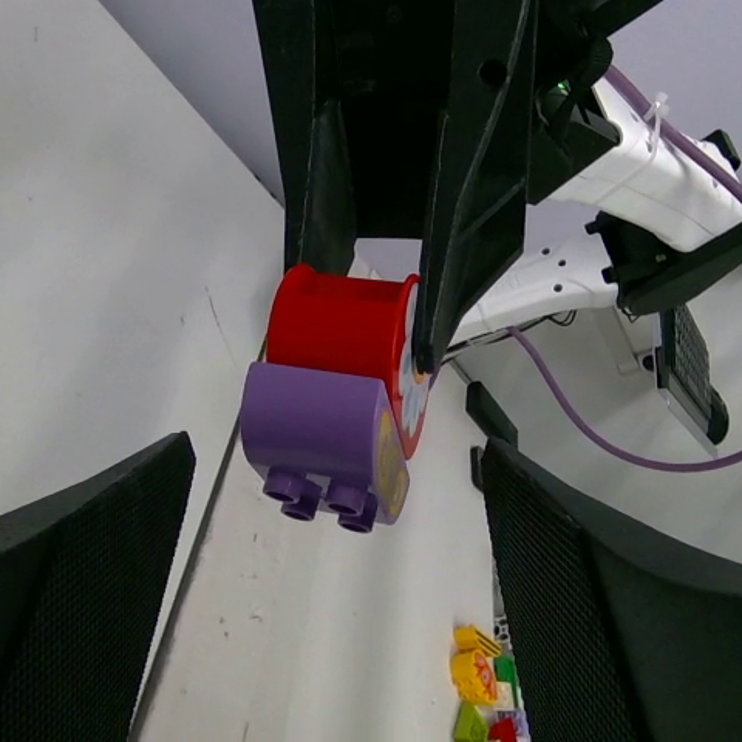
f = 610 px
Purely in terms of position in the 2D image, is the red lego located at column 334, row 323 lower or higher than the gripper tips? Higher.
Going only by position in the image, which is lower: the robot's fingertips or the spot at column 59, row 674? The spot at column 59, row 674.
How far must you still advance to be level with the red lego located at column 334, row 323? Around 1.8 centimeters.
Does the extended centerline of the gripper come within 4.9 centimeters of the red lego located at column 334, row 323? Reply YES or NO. YES.
